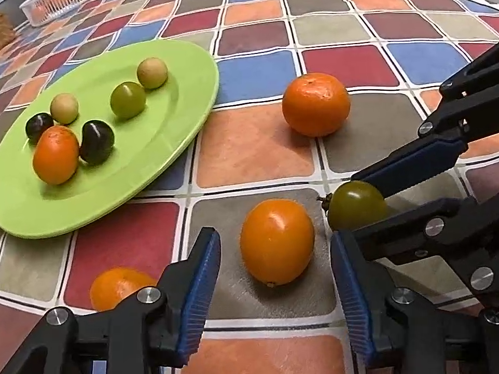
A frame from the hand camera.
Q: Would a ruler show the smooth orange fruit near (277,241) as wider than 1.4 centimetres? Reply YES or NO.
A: YES
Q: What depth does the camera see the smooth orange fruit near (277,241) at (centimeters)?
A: 12.2 centimetres
